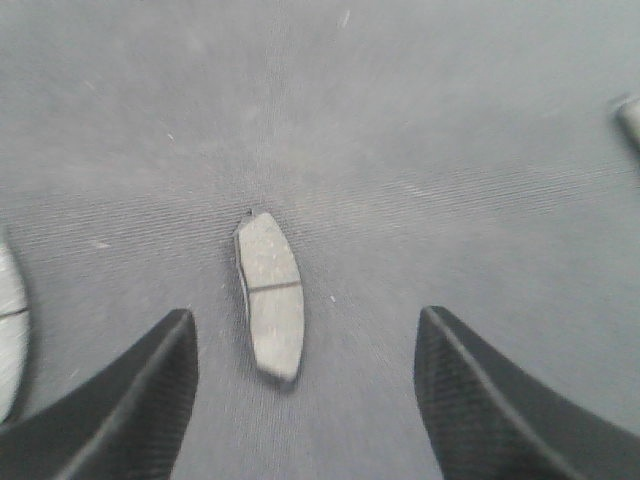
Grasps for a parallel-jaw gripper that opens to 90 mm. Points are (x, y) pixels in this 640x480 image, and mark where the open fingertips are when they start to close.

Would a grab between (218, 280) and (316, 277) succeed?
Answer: Yes

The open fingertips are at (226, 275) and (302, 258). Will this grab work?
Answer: Yes

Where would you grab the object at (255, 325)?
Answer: [[225, 301], [315, 285]]

